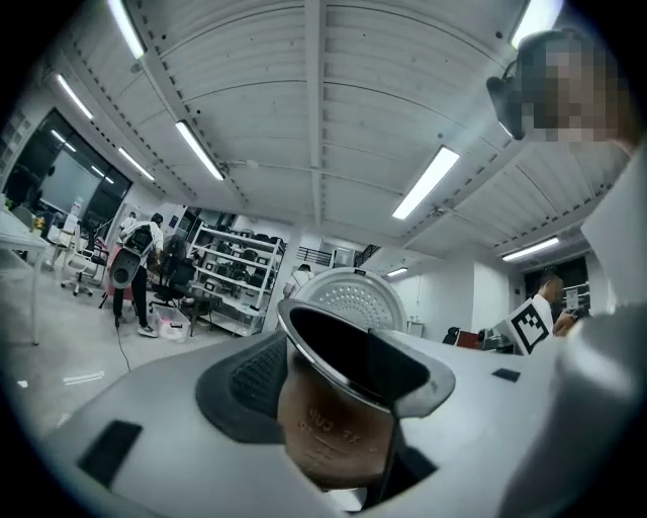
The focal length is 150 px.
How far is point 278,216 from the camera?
336.8 cm

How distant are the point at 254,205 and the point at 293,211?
3.399 ft

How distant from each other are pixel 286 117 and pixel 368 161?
1.125m

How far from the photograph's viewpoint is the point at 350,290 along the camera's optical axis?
342mm

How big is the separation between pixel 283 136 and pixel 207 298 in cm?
268.5

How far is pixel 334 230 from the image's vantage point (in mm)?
3370

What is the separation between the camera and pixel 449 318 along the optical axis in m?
2.633

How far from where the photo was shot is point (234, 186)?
277.8cm

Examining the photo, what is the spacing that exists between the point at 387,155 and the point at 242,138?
1.978m

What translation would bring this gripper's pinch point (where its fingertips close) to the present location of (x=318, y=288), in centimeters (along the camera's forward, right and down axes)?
(22.7, -2.7, 1.7)

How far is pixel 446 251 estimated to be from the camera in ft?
10.421

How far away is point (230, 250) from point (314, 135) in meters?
2.772

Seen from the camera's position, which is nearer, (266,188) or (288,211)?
(266,188)

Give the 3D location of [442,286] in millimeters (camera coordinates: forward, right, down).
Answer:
(3113, 2737, 703)

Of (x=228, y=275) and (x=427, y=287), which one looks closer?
(x=228, y=275)

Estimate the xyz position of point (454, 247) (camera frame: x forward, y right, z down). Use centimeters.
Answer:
(289.8, 289.7, -23.0)

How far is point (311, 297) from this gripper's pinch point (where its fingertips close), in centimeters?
22.8

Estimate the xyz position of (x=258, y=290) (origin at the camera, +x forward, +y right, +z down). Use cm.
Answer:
(247.7, -119.7, 58.0)

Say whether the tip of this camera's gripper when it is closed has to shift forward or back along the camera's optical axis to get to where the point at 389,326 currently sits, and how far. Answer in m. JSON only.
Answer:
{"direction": "forward", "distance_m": 0.206}

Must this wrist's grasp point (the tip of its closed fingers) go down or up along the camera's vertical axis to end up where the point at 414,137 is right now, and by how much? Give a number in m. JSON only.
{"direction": "up", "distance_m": 1.333}

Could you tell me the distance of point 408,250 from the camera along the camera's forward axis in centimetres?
331.6

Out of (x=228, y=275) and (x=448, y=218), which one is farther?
(x=228, y=275)

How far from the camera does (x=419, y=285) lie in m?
4.041

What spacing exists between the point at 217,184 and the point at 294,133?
2.385m

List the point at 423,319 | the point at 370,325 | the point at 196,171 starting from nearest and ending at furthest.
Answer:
the point at 370,325, the point at 196,171, the point at 423,319

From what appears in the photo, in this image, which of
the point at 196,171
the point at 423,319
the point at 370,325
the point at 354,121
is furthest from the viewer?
the point at 423,319

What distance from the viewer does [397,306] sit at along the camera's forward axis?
32.4 cm
